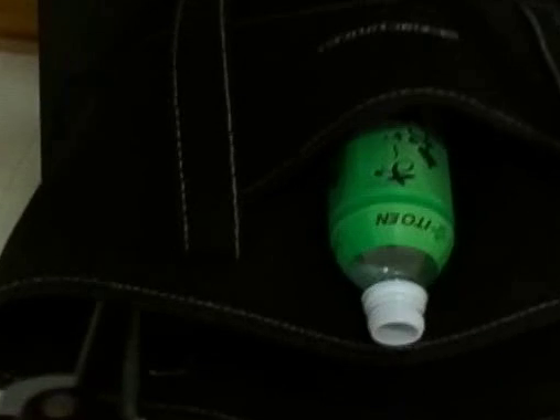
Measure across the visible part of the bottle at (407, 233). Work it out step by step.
Actual span ≈ 6.2 cm
Edge pixels: (330, 239), (452, 230)
Span in the image = √((452 − 330)² + (239 − 230)²) = 122 px
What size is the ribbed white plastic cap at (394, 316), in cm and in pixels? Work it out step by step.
Actual span ≈ 3.3 cm
Edge pixels: (394, 280), (394, 346)
Span in the image = 346 − 280 = 66 px
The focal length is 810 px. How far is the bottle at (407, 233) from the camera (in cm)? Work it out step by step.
Distance = focal length × actual span ÷ span in the image = 810 × 6.2 ÷ 122 = 41.2 cm
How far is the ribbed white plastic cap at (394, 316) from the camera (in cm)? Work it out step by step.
Distance = focal length × actual span ÷ span in the image = 810 × 3.3 ÷ 66 = 40.5 cm
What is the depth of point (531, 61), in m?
0.48
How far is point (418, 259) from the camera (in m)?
0.41
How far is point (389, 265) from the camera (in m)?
0.41
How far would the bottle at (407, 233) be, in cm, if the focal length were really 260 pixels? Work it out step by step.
Distance = focal length × actual span ÷ span in the image = 260 × 6.2 ÷ 122 = 13.2 cm
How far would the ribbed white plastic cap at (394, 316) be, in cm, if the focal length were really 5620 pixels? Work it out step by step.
Distance = focal length × actual span ÷ span in the image = 5620 × 3.3 ÷ 66 = 281.0 cm
